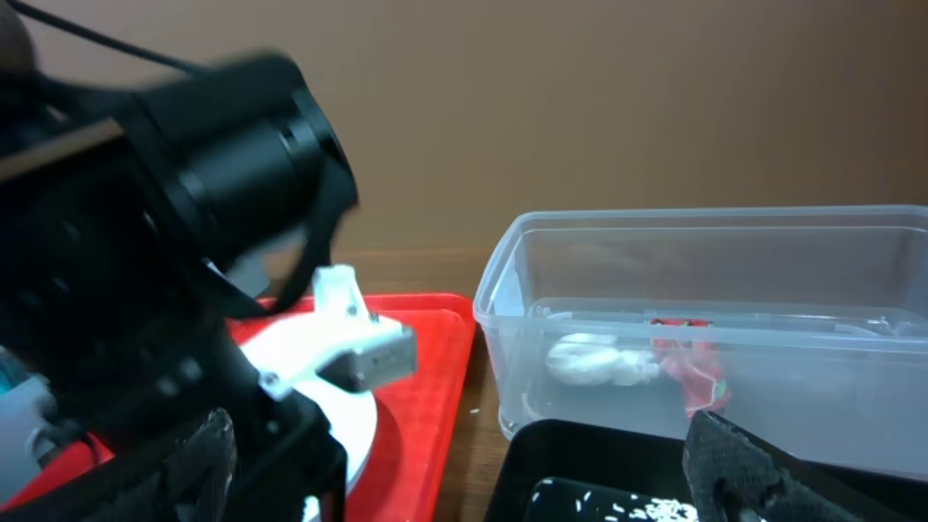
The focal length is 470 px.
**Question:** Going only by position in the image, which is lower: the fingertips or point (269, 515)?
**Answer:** Point (269, 515).

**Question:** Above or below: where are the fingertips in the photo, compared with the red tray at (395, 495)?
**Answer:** Above.

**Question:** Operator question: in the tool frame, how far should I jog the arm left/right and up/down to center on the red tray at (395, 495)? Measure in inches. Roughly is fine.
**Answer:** Left: 2in and down: 7in.

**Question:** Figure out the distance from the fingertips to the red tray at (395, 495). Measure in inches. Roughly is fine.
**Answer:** 9in.

